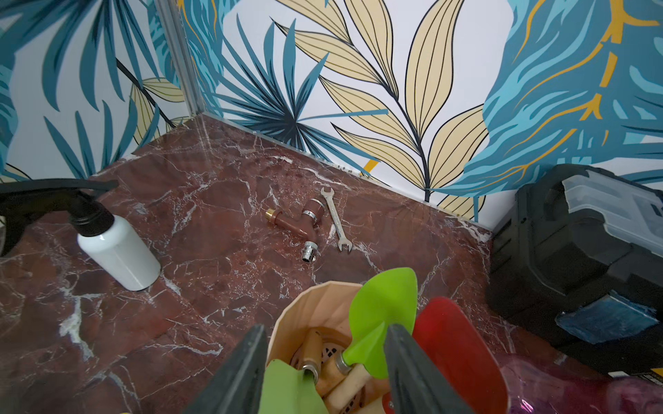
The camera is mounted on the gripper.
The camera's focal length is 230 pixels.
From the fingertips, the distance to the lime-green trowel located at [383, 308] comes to 14.5 centimeters.
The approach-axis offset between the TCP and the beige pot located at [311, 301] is 12.1 centimeters.
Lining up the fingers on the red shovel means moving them 8.3 centimeters right and 5.8 centimeters down.
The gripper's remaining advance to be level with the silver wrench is 32.9 centimeters.
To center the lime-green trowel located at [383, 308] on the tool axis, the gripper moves 5.4 centimeters right and 9.5 centimeters down.
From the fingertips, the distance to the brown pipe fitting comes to 31.9 centimeters.
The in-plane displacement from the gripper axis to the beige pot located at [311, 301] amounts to 1.7 centimeters left and 11.4 centimeters down.
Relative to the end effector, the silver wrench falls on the right.
